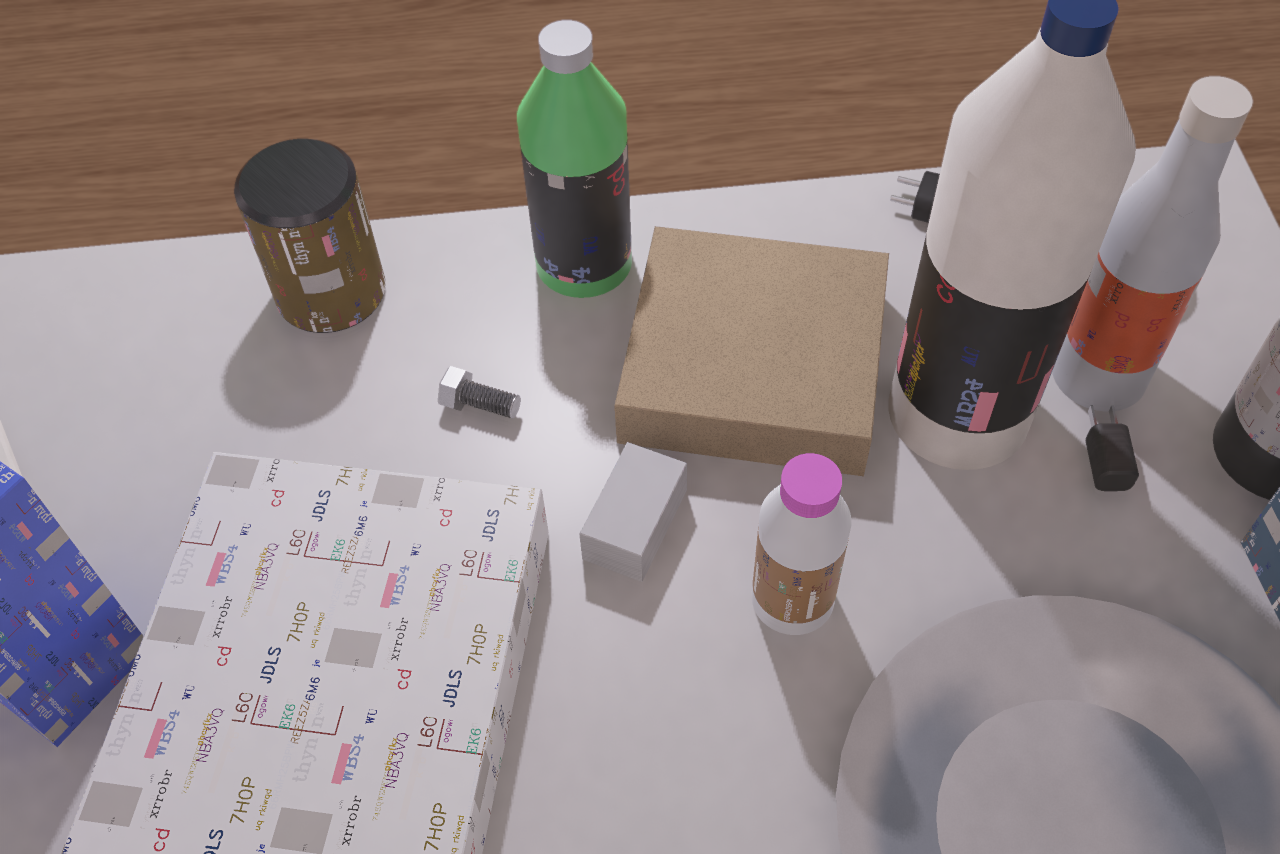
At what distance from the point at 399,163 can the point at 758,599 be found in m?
1.61

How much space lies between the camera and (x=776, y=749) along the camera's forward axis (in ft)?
2.39

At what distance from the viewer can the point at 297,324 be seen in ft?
2.91

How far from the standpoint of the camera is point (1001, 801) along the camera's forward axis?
706mm

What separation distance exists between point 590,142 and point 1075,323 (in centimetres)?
31.0

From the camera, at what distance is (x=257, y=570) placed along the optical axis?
2.418 feet

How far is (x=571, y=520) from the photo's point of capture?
2.659 feet

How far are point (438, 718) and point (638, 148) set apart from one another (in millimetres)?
1651

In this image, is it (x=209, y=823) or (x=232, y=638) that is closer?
(x=209, y=823)

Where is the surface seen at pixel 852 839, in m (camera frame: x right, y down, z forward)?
(0.107, 0.207, 0.679)

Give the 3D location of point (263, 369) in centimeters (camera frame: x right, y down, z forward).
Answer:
(-24.4, -3.7, 87.8)

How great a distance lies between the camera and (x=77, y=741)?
73.9cm

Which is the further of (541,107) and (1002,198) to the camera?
(541,107)

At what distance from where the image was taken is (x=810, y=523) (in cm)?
67.9

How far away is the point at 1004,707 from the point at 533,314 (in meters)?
0.39

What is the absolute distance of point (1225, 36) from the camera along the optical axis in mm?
2342

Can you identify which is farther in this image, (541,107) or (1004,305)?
(541,107)

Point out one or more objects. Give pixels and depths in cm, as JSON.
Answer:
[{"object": "can", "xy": [311, 234], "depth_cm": 81.3}, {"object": "block", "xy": [633, 511], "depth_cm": 77.6}]
